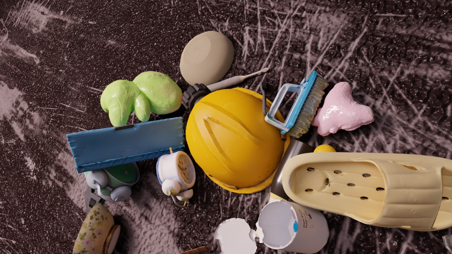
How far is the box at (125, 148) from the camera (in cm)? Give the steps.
Edge pixels: (71, 153), (183, 134)
True span across the view ≈ 24.7 cm
Apparent span = sqrt((183 - 71)^2 + (153 - 134)^2) = 114 px
Focal length ≈ 320 px
Distance from the camera = focal length * true span / apparent span = 320 * 24.7 / 114 = 69.3 cm
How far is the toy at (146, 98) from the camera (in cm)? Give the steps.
Edge pixels: (102, 109), (178, 86)
True span across the view ≈ 19.2 cm
Apparent span = sqrt((178 - 102)^2 + (109 - 86)^2) = 79 px
Distance from the camera = focal length * true span / apparent span = 320 * 19.2 / 79 = 77.8 cm
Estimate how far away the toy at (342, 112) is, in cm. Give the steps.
Edge pixels: (311, 124), (351, 89)
True span across the view ≈ 9.4 cm
Apparent span = sqrt((351 - 311)^2 + (124 - 89)^2) = 53 px
Distance from the camera = focal length * true span / apparent span = 320 * 9.4 / 53 = 56.8 cm
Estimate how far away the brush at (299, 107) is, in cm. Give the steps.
Edge pixels: (316, 71), (281, 134)
True span across the view ≈ 13.2 cm
Apparent span = sqrt((316 - 281)^2 + (134 - 71)^2) = 72 px
Distance from the camera = focal length * true span / apparent span = 320 * 13.2 / 72 = 58.7 cm
